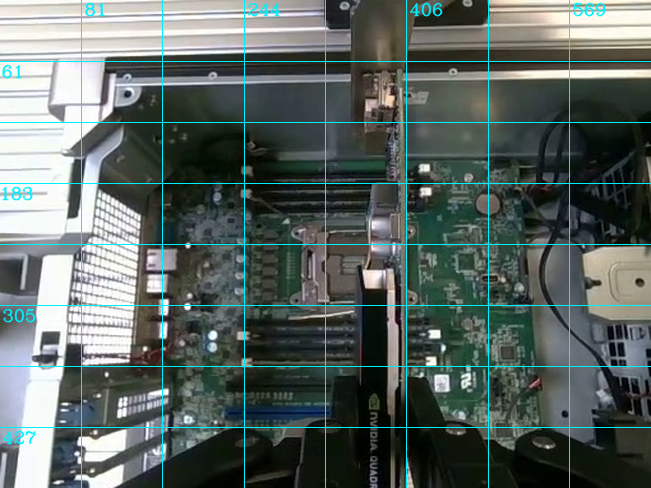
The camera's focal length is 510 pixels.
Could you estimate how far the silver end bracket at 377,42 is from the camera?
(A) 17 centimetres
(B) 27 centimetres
(A) 17 centimetres
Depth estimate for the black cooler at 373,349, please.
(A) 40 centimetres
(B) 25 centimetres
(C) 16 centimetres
(C) 16 centimetres
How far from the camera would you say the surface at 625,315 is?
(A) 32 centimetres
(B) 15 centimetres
(A) 32 centimetres
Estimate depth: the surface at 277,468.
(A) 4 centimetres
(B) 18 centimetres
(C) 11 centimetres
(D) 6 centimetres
(C) 11 centimetres
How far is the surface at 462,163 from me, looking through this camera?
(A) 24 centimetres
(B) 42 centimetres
(B) 42 centimetres
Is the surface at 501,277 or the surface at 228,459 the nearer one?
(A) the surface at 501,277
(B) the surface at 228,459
(B) the surface at 228,459
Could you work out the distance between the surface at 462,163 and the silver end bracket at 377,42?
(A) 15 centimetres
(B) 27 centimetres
(B) 27 centimetres
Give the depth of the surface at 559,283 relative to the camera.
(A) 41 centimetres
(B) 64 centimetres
(A) 41 centimetres
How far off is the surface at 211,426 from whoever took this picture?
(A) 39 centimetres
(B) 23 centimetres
(A) 39 centimetres
